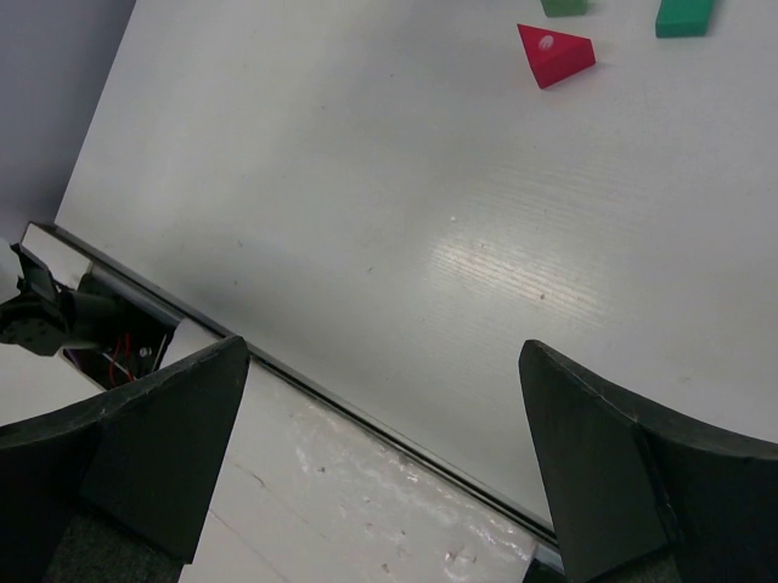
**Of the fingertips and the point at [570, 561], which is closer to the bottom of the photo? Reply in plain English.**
The point at [570, 561] is closer to the bottom edge than the fingertips.

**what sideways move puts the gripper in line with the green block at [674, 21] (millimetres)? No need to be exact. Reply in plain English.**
Laterally, the green block at [674, 21] lies away from the gripper tips by 182mm right.

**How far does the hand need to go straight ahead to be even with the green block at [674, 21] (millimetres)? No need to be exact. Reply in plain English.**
The green block at [674, 21] lies ahead of the gripper tips, along the gripper axis, by 249mm.

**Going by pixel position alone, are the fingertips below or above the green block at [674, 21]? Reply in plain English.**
In the photo, the fingertips are below the green block at [674, 21].

